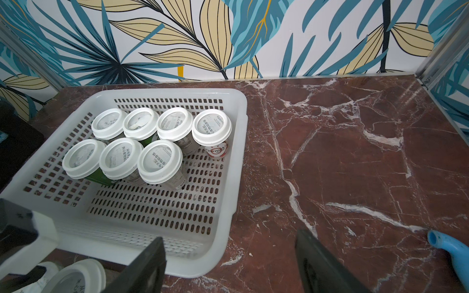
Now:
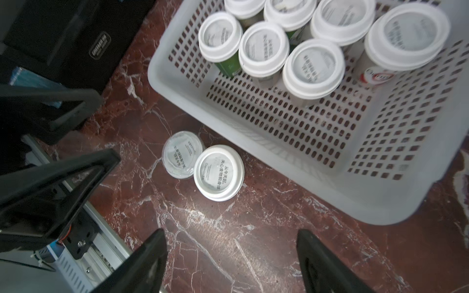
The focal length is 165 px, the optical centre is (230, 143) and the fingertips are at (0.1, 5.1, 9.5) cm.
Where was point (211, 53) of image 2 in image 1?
[75, 172]
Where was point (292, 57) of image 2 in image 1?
[140, 156]
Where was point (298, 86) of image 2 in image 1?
[151, 175]
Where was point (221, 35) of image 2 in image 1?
[88, 155]
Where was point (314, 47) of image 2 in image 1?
[157, 145]
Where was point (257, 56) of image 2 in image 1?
[117, 163]
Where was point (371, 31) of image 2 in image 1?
[192, 128]
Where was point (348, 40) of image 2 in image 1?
[179, 136]
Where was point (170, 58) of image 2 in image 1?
[27, 189]
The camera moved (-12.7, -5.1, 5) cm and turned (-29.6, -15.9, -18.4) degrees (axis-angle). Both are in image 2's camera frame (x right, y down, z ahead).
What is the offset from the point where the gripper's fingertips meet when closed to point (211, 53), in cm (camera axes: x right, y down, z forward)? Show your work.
In image 1: (75, 172)
Lens distortion: small
Without the rotation = (75, 172) rotated by (29.6, 15.9, 18.4) degrees = (145, 47)
Shift in x = 145 - 211 = -66 px
Pixels from centre = 145 - 230 = -85 px
Depth = (focal length * move right - pixels from centre * move ahead) / shift = (165 * (-12.7) - (-85) * 5) / (-66) = (-2095.5 - (-425)) / (-66) = -1670.5 / (-66) = 25.3 cm
Right of the camera: about -2.9 cm
Down from the camera: about -12.9 cm
From the fingertips = (right, down, depth) - fingertips = (-2.9, -12.9, 25.3) - (0.1, 5.1, 9.5) = (-3.0, -18.0, 15.8) cm
If I closed now, would that point be between the fingertips? no
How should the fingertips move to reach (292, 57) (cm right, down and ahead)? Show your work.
In image 1: (140, 156)
Lens distortion: small
Without the rotation = (140, 156) rotated by (29.6, 15.9, 18.4) degrees = (200, 46)
Shift in x = 200 - 292 = -92 px
Pixels from centre = 200 - 230 = -30 px
Depth = (focal length * move right - pixels from centre * move ahead) / shift = (165 * (-12.7) - (-30) * 5) / (-92) = (-2095.5 - (-150)) / (-92) = -1945.5 / (-92) = 21.1 cm
Right of the camera: about 7.9 cm
Down from the camera: about -10.4 cm
From the fingertips = (right, down, depth) - fingertips = (7.9, -10.4, 21.1) - (0.1, 5.1, 9.5) = (7.8, -15.5, 11.6) cm
If I closed now, would that point be between the fingertips? no
